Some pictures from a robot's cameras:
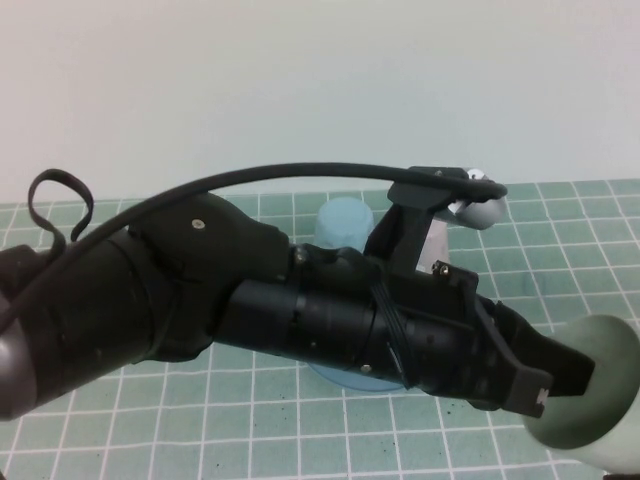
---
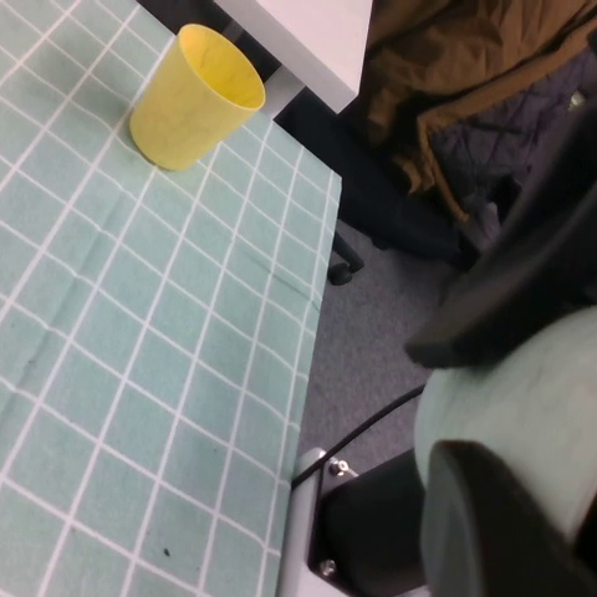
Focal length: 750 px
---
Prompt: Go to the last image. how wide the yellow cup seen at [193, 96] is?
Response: 0.067 m

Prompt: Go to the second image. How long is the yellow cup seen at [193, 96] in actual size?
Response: 0.102 m

